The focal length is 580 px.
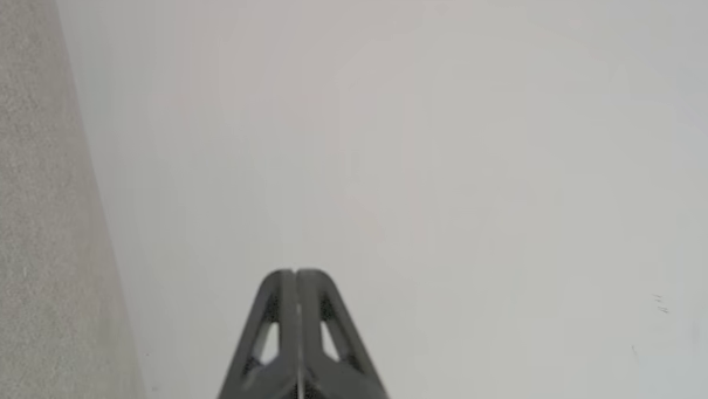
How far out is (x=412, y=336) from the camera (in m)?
0.731

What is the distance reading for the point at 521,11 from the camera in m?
0.535

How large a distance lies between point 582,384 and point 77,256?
2.155ft

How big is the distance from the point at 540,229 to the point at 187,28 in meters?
0.425

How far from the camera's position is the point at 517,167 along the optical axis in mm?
615

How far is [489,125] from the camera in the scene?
1.944ft

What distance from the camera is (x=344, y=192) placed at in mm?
629

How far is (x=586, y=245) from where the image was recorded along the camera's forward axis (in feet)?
2.145

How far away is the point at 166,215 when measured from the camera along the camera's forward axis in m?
0.641

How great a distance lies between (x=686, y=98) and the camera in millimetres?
559

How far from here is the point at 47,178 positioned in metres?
0.290

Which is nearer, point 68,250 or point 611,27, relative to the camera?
point 68,250

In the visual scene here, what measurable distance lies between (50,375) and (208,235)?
14.73 inches

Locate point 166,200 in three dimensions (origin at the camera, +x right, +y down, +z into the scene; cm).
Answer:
(-21.0, 0.1, 63.1)

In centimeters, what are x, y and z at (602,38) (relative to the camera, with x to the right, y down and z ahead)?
(22.4, -14.7, 54.1)

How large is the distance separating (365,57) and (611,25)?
0.220 m

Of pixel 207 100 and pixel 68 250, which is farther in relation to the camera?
pixel 207 100

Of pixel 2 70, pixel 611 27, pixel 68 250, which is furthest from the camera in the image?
pixel 611 27

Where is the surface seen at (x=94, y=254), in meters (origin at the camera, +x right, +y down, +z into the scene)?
(-0.166, 0.035, 0.357)

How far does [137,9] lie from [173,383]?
0.505 metres

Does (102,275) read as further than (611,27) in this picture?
No

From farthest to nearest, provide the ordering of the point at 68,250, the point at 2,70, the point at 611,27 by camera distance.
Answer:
the point at 611,27
the point at 68,250
the point at 2,70

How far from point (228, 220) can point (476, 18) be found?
336 mm
